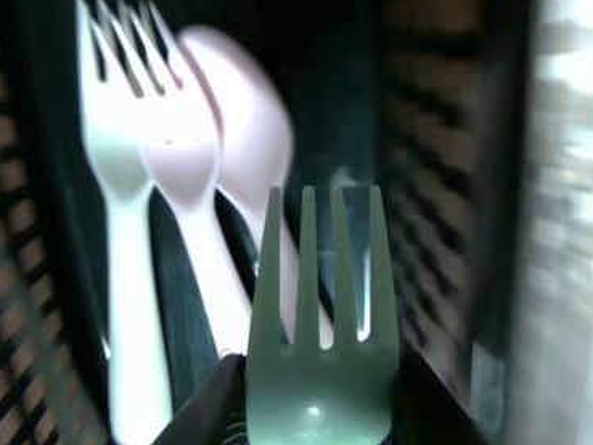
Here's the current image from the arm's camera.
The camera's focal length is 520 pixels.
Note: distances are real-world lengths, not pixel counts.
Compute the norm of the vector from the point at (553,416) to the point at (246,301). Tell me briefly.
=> approx 5.0 in
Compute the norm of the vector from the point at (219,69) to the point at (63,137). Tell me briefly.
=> approx 2.2 in
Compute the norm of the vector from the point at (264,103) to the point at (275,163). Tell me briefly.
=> approx 0.7 in
